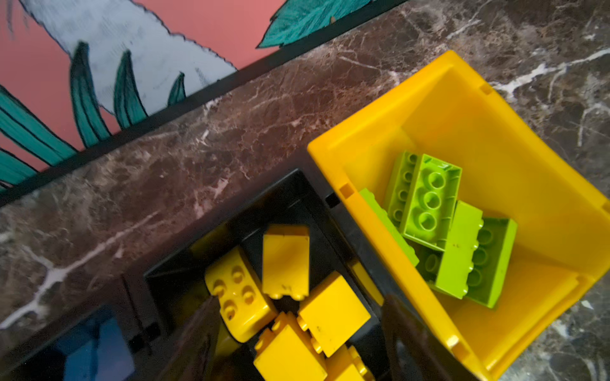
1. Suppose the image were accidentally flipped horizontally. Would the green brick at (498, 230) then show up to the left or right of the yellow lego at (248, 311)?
left
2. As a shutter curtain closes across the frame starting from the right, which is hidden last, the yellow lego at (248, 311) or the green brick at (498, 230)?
the yellow lego
